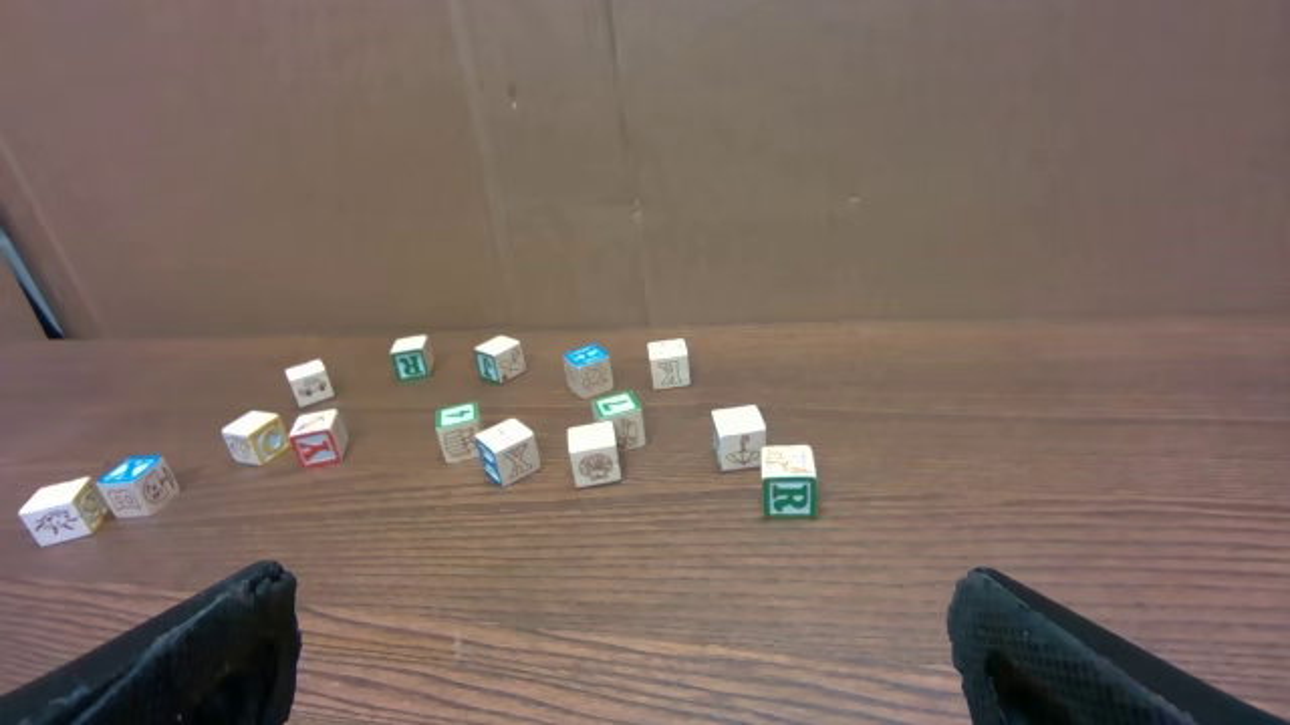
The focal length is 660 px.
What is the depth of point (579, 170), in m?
0.595
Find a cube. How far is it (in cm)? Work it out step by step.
Pixel: (65, 510)
Edges: (56, 483), (70, 538)
Apparent size = √((70 - 56)² + (538 - 483)²) = 57 px
Physical size ≈ 3.9 cm
Distance = focal length · physical size / apparent size = 660 · 3.9 / 57 = 45.2 cm
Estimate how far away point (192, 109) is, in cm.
68.1
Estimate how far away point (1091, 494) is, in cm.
35.8
